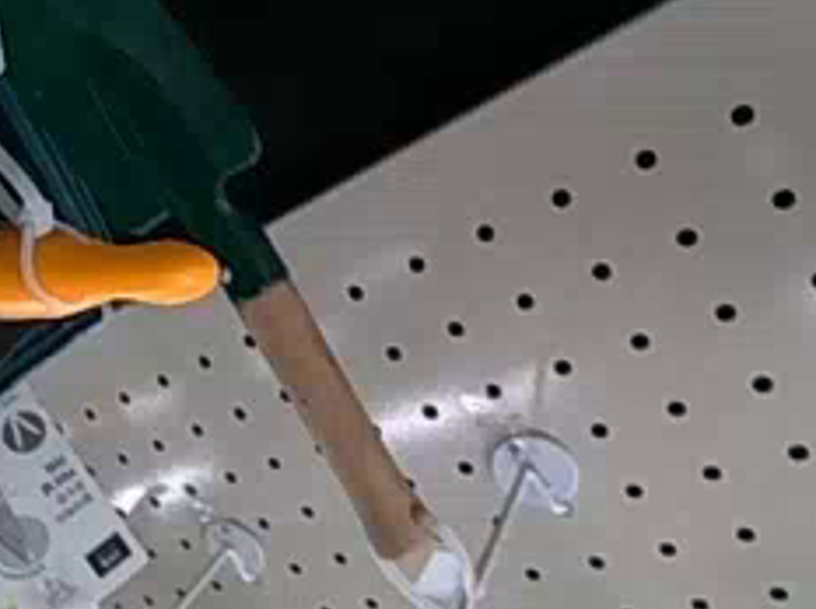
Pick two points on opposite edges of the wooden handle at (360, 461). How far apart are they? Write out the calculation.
Physical size ≈ 9.1 cm
Edge pixels: (263, 290), (419, 564)
Apparent size = √((419 − 263)² + (564 − 290)²) = 315 px
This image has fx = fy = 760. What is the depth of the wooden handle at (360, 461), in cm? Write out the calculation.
Depth = focal length × physical size / apparent size = 760 × 9.1 / 315 = 22.0 cm
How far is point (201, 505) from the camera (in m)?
0.384
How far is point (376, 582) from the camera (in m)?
0.359
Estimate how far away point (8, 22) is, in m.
0.194
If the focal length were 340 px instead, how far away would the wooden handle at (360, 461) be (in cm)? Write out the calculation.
Depth = focal length × physical size / apparent size = 340 × 9.1 / 315 = 9.8 cm
